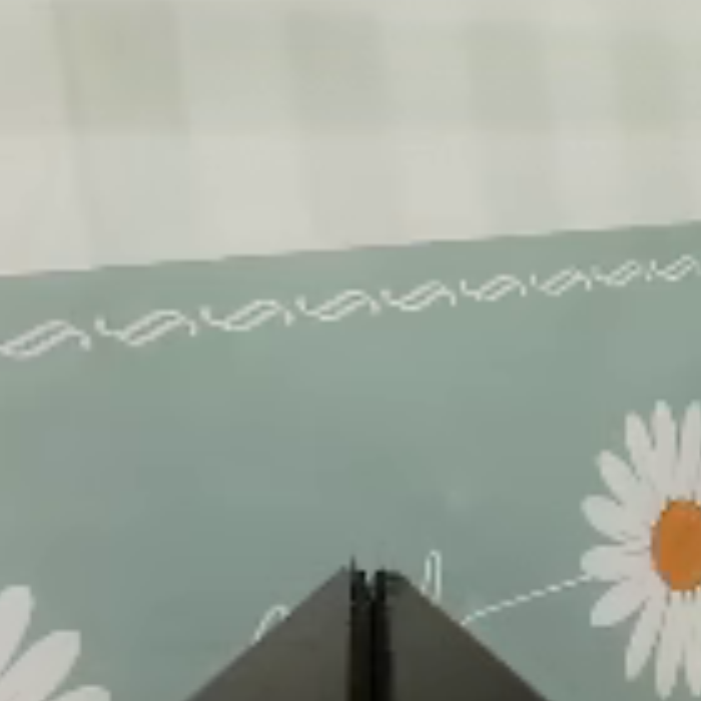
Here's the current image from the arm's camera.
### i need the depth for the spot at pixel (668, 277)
About 19.7 in.

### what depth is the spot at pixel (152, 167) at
About 14.5 in.

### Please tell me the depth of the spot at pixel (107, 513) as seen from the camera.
About 13.8 in.

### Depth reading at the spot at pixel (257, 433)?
About 15.0 in.

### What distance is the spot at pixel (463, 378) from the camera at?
About 17.0 in.

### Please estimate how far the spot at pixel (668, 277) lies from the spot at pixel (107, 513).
About 10.4 in.

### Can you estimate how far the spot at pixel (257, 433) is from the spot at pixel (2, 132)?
About 4.6 in.

